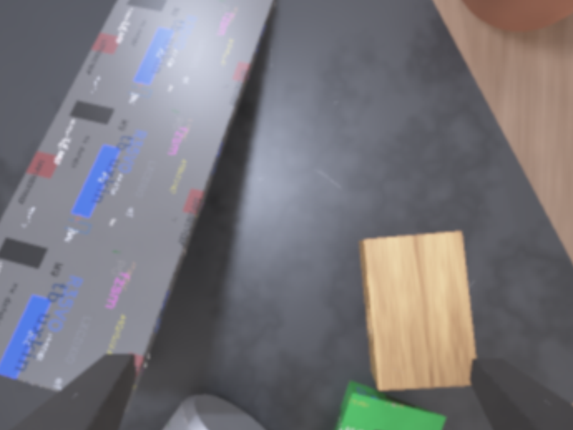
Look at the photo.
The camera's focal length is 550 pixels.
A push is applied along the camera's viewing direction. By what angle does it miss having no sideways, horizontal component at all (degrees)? about 5°
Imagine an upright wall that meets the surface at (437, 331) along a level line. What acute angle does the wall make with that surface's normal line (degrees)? about 0°
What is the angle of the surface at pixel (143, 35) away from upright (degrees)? about 67°
